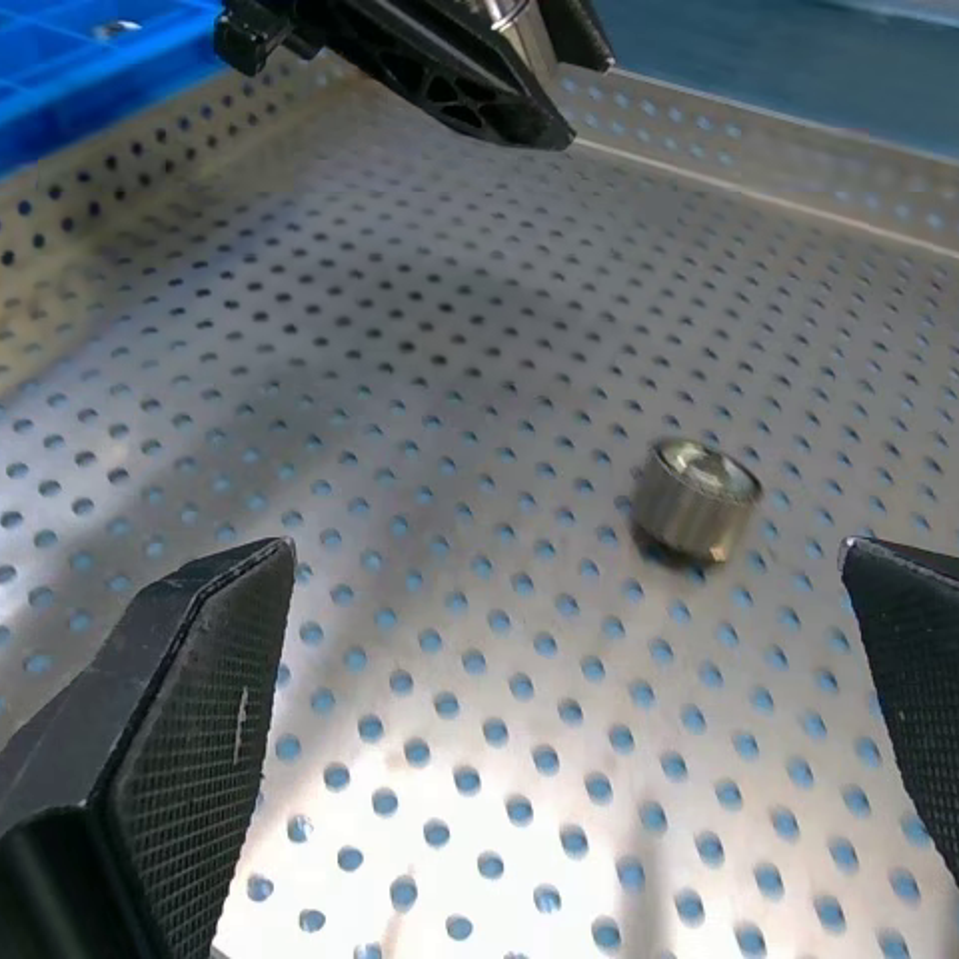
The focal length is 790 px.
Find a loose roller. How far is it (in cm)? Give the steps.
Pixel: (696, 498)
Endpoints: (637, 474), (746, 529)
Apparent size = √((746 − 637)² + (529 − 474)²) = 122 px
Actual size ≈ 3.9 cm
Depth = focal length × actual size ÷ apparent size = 790 × 3.9 ÷ 122 = 25.3 cm
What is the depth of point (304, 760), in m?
0.197
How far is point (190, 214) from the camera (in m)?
0.360
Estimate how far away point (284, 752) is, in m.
0.198
